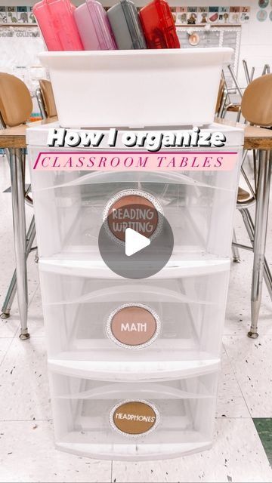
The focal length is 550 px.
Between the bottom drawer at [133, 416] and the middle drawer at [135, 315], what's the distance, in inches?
9.1 inches.
